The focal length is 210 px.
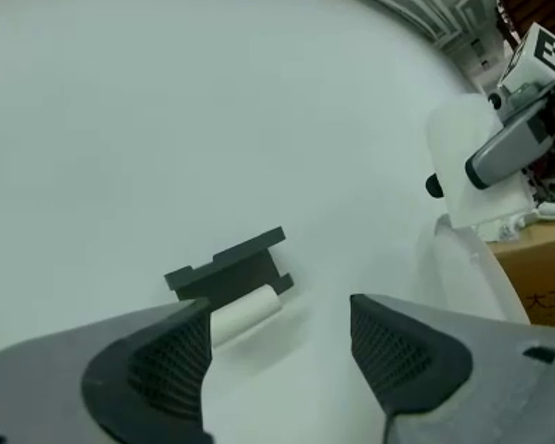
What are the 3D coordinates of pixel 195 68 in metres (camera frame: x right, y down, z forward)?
(-0.198, -0.355, 0.409)

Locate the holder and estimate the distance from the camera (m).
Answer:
(227, 261), 0.262 m

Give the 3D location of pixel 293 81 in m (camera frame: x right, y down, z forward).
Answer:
(0.043, -0.397, 0.526)

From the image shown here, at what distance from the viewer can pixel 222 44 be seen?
45.6 centimetres

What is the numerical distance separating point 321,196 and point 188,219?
0.28 meters

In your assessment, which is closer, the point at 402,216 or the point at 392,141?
the point at 402,216

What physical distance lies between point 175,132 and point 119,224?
0.20 meters

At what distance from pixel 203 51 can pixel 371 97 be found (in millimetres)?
609

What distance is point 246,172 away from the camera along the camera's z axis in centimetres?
40.7

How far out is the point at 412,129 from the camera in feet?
2.50

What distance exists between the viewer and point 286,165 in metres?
0.45

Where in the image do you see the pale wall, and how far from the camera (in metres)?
(111, 104), 0.318 metres

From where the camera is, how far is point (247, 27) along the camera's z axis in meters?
0.51

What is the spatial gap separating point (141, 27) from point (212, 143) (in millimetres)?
416

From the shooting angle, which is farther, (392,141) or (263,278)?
(392,141)

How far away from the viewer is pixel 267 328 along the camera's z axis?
1.179 ft

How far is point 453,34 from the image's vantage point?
6.066ft

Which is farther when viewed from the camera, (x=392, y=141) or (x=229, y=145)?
(x=392, y=141)

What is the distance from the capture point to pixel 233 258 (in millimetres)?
266

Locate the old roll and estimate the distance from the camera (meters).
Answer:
[247, 312], 0.240 meters
